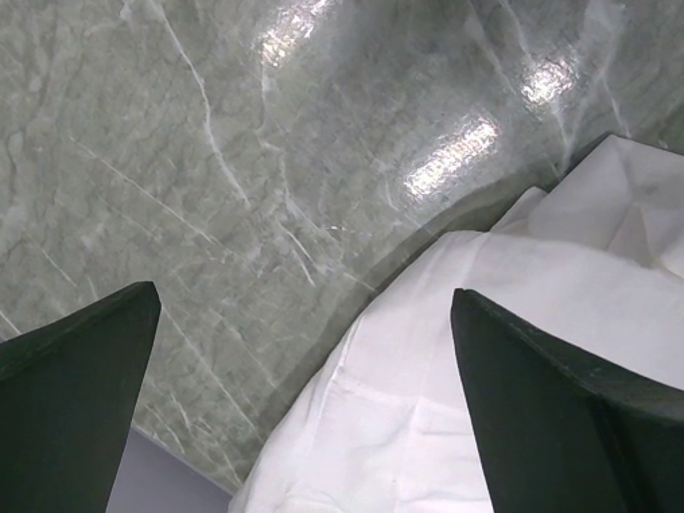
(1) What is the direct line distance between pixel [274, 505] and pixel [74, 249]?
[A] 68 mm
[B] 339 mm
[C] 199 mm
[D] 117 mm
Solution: C
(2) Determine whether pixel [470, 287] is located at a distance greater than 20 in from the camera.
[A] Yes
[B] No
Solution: B
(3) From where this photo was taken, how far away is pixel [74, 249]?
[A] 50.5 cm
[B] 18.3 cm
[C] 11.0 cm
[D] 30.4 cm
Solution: D
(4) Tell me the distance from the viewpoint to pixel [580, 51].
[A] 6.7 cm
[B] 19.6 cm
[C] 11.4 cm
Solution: B
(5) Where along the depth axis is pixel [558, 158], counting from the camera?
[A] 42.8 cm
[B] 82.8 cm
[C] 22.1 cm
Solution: C
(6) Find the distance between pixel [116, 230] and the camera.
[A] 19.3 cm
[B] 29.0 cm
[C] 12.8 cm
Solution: B
